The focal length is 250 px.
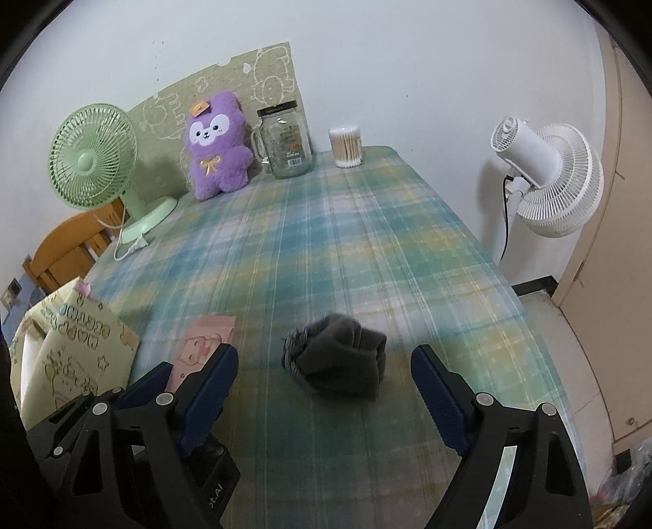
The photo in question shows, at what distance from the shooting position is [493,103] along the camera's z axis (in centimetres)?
39.7

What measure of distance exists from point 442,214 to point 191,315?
11.64 inches

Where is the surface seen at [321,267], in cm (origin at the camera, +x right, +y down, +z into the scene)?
(-0.2, -1.2, 23.6)

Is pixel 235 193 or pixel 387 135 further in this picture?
pixel 387 135

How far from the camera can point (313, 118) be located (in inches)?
17.93

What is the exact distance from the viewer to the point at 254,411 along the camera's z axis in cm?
14.6

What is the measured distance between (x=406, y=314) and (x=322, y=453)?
0.113 meters

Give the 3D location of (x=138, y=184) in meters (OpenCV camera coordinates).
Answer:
(-0.498, -0.258, 0.504)

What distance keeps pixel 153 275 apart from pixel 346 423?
1.037ft

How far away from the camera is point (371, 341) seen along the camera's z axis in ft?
0.392

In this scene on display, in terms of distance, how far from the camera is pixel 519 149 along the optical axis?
1.049ft

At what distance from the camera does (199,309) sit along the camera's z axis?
228 millimetres

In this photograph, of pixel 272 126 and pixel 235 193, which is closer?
pixel 272 126

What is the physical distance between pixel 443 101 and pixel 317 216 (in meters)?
0.449

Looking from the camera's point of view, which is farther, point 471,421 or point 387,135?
point 387,135

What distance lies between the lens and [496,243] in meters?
0.704

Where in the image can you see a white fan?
[546,179]

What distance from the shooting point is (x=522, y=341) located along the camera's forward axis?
0.137 metres
